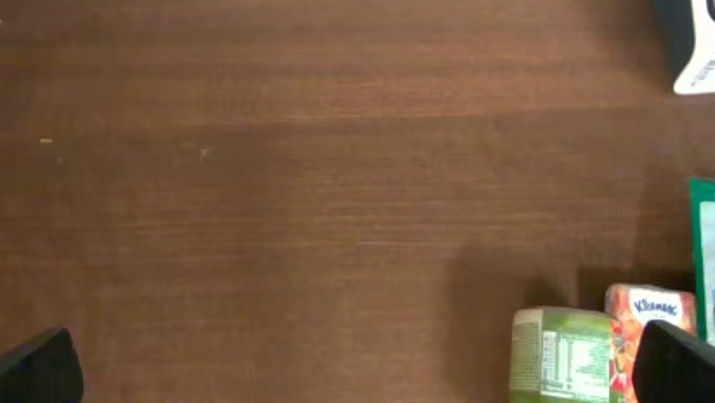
Prompt: If the gripper wants to line up with the green-lidded jar at (564, 389), which way should it move laterally?
Response: right

Prompt: Would the fingertips move past the green-lidded jar at (564, 389) with the gripper advancing 0.1 m? Reply YES or NO.
Response: NO

